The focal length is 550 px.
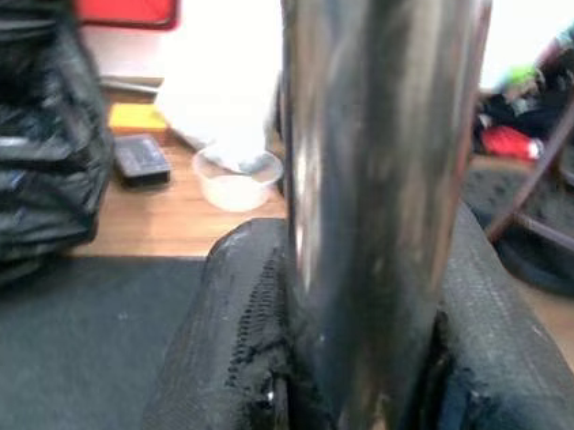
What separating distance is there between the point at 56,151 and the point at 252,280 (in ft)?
2.252

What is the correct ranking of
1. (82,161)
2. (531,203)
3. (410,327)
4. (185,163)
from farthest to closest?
(185,163)
(531,203)
(82,161)
(410,327)

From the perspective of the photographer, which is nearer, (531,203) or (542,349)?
(542,349)

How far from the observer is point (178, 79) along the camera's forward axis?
1.176 meters

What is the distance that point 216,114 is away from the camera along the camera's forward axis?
3.730ft

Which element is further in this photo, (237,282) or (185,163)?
(185,163)

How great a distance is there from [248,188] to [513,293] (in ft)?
3.250

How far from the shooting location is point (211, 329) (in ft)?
0.207

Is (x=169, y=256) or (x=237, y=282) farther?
(x=169, y=256)

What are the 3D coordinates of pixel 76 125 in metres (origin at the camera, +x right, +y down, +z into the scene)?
(-0.278, -0.118, 0.721)

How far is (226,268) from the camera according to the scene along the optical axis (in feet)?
0.234

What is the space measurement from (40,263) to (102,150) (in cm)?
17.4

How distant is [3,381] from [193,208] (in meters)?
0.454

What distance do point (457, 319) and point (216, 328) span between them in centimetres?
2.7

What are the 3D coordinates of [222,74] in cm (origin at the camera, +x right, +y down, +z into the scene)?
(-13.5, -29.2, 113.7)

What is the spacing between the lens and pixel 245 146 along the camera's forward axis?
3.660 feet

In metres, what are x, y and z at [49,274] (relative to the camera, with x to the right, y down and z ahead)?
(-0.350, 0.087, 0.805)

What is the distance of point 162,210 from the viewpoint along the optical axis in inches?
39.26

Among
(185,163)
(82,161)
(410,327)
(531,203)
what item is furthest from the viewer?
(185,163)

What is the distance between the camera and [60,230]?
72.6cm

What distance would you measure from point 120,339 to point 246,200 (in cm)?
38.9

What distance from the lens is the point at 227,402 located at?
0.055 meters

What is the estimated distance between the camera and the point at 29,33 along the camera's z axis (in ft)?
2.669
